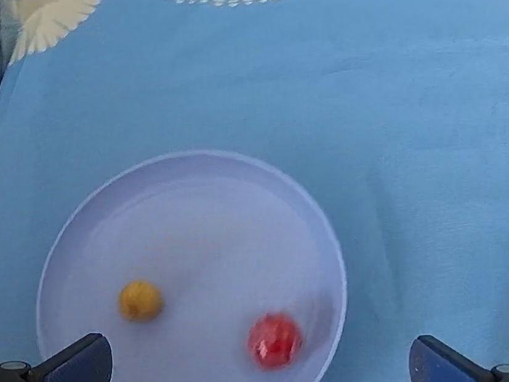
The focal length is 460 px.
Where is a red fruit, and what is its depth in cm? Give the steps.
Position in the image: (274, 337)
Edges: (253, 356), (296, 324)
Size in the image = sqrt((296 - 253)**2 + (356 - 324)**2) = 54 px
Real size ~ 3.0 cm
Distance from the camera = focal length * real size / size in the image = 460 * 3.0 / 54 = 25.6 cm
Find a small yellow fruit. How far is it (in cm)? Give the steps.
Position in the image: (141, 301)
Edges: (119, 300), (162, 300)
Size in the image = 162 - 119 = 43 px
Real size ~ 2.8 cm
Distance from the camera = focal length * real size / size in the image = 460 * 2.8 / 43 = 30.0 cm
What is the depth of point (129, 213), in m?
0.32
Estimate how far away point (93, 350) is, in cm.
12.5
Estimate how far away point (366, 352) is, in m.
0.27
